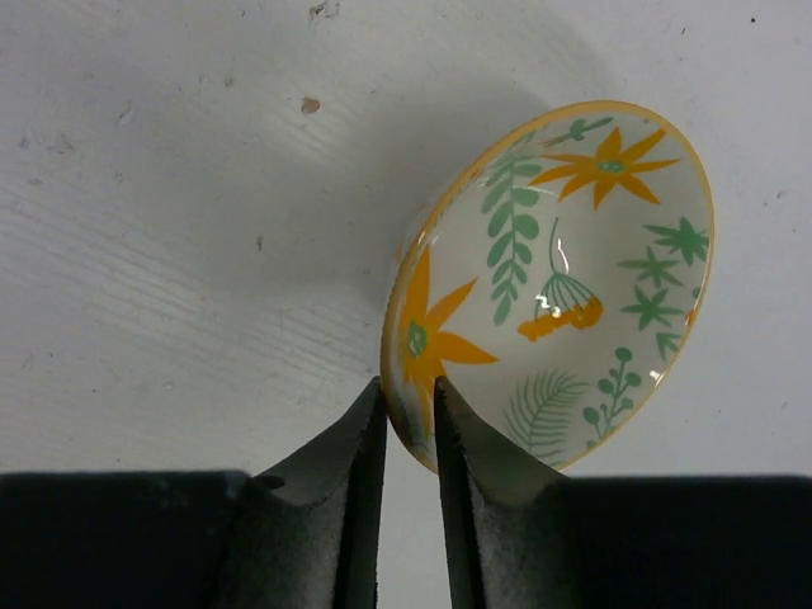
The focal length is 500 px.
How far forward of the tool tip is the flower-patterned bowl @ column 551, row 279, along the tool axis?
approximately 55 mm
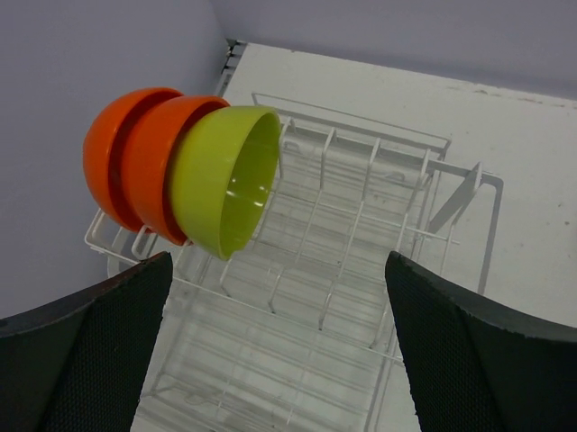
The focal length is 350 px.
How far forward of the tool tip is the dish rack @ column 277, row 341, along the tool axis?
approximately 115 mm
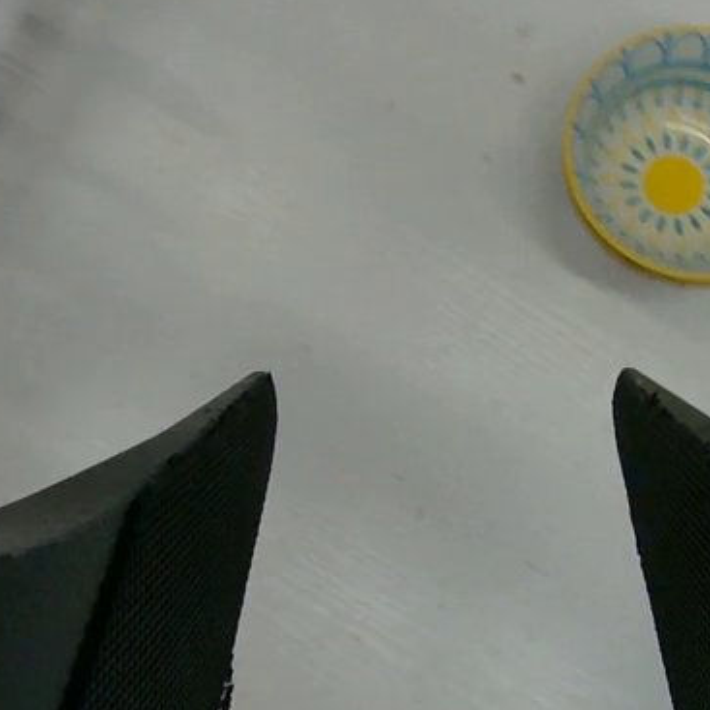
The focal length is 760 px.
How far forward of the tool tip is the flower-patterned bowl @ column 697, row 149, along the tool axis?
approximately 212 mm
